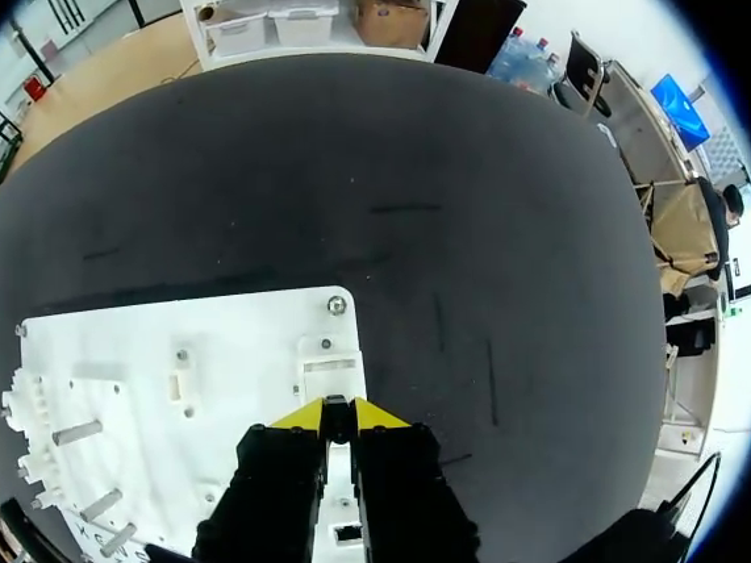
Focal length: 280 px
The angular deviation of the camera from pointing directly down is 17°.
